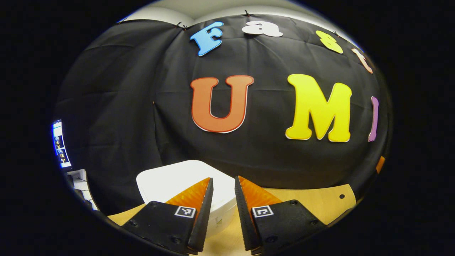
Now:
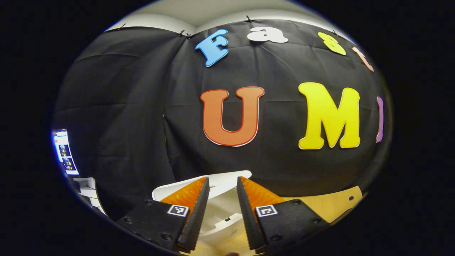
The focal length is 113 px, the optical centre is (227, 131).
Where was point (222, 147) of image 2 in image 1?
[210, 133]
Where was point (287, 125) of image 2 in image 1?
[274, 114]
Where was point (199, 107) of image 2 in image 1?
[189, 94]
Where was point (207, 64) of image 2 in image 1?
[199, 54]
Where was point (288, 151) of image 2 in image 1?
[275, 140]
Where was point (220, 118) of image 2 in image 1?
[209, 105]
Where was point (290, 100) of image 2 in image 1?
[279, 89]
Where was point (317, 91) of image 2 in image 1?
[306, 82]
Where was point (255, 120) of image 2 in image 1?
[242, 108]
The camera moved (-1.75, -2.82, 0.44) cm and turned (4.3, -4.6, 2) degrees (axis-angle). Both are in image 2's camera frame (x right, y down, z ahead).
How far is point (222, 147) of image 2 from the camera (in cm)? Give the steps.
In image 1: (210, 133)
Lens distortion: small
Corrected for the turn = (210, 133) rotated by (-4.3, 4.6, -2) degrees = (219, 142)
Parallax in y = 142 - 147 = -5 px, too small to triangulate
Depth ~ 53.2 cm
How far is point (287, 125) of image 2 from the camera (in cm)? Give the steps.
In image 1: (274, 114)
Lens distortion: too large to triangulate
Depth ~ 41.0 cm
